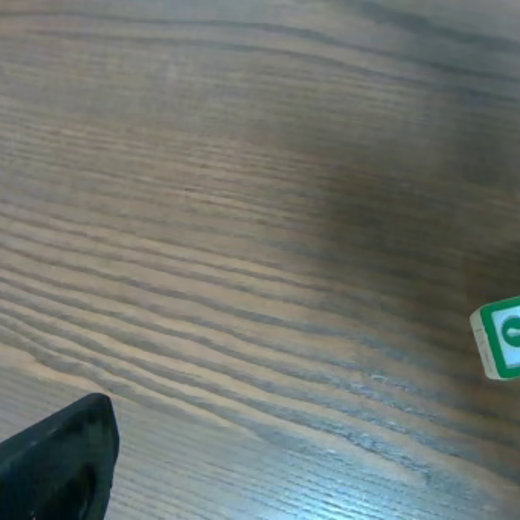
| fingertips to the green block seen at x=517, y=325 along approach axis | 0.093 m. |
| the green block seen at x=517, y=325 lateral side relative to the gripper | Right. |
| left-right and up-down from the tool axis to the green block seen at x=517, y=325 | Right 0.073 m, then down 0.042 m. |
